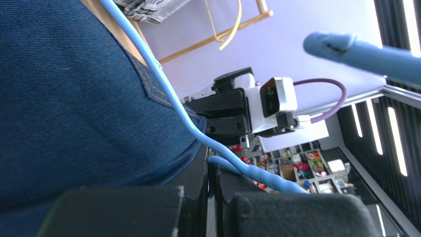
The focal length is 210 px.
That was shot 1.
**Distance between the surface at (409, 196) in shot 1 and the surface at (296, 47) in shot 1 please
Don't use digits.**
fourteen feet

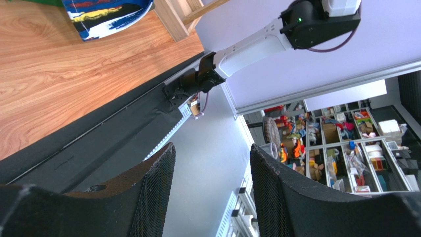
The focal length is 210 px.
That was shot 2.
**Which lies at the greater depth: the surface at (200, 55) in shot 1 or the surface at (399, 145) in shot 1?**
the surface at (399, 145) in shot 1

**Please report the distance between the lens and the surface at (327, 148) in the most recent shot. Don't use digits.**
fifteen feet

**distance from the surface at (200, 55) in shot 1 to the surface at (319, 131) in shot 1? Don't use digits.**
twelve feet

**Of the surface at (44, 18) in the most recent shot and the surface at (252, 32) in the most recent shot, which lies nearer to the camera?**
the surface at (44, 18) in the most recent shot

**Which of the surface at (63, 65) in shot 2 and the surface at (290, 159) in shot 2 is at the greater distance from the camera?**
the surface at (290, 159) in shot 2

